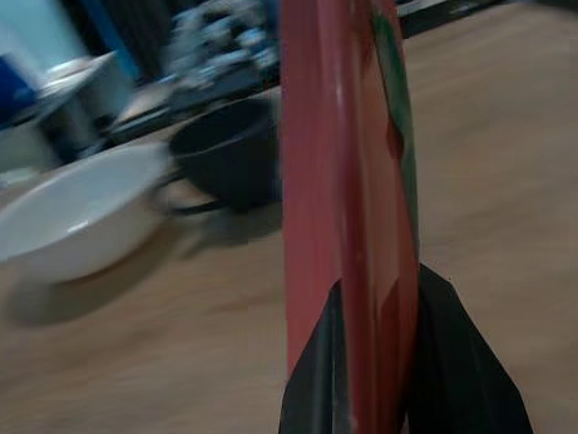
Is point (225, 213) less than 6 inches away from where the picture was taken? no
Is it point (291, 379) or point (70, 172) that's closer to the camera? point (291, 379)
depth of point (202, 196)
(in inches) 14
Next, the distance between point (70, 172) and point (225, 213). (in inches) 6
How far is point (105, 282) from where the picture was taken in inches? 14
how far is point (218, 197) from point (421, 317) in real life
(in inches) 11
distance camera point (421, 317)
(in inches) 3
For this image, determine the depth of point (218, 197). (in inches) 14
